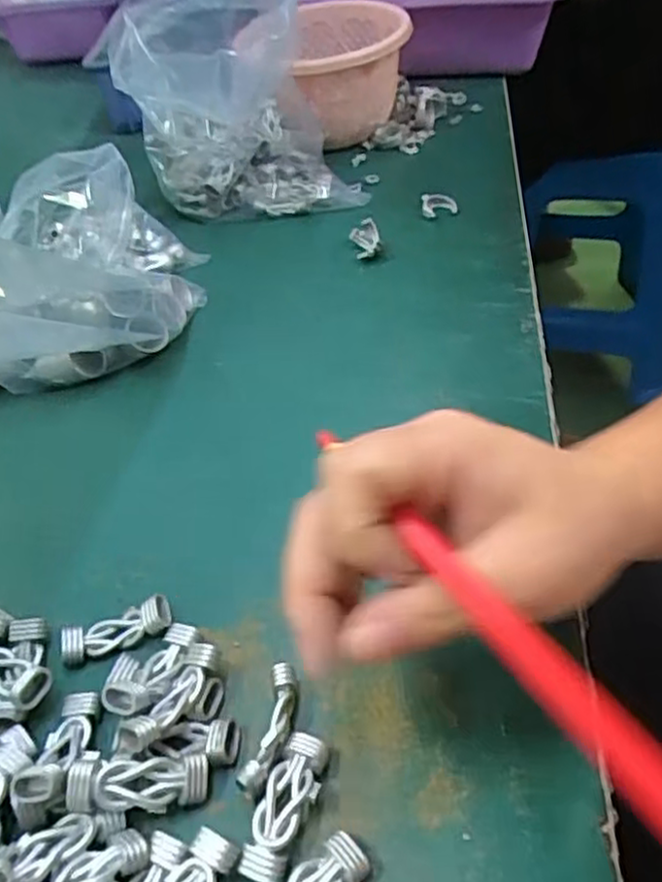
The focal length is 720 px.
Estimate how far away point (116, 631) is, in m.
0.29
